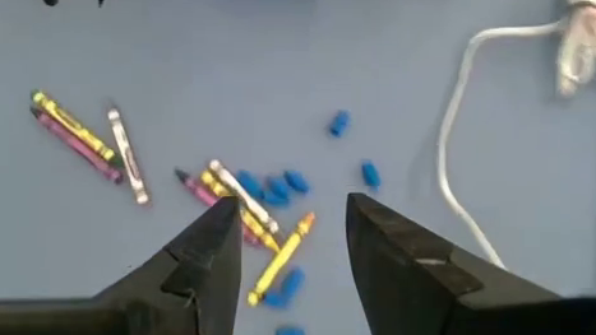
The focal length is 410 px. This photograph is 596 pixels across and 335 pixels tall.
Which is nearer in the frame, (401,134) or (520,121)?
(401,134)

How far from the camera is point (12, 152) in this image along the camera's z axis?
0.30 meters

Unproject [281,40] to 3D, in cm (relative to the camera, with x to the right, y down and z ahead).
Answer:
(-1.6, -11.3, 36.4)

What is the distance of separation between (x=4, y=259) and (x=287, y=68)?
0.910 feet

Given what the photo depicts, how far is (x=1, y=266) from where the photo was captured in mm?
298

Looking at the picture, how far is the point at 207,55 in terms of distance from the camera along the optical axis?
1.135ft

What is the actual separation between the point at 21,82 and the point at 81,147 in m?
0.07

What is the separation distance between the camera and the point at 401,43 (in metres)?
0.39

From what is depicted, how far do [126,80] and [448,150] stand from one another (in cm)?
29.4

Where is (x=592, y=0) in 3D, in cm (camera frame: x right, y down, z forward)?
(27.5, -15.8, 41.3)

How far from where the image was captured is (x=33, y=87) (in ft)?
1.01

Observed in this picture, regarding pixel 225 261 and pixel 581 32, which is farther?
pixel 581 32

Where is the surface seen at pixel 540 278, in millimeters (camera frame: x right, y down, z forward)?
(225, 103, 418)

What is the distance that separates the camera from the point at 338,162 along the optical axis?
372 millimetres

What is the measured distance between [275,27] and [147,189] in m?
0.18

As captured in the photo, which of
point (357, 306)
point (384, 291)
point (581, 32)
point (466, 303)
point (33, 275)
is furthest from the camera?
point (581, 32)

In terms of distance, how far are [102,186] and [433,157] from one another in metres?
0.29

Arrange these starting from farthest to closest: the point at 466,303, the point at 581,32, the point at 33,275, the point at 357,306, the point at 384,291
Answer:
the point at 581,32 → the point at 357,306 → the point at 33,275 → the point at 384,291 → the point at 466,303

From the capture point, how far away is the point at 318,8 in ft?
1.23

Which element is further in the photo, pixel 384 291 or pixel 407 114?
pixel 407 114

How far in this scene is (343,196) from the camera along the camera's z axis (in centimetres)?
37.2

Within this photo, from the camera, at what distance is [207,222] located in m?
0.09

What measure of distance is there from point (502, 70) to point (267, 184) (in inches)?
10.07
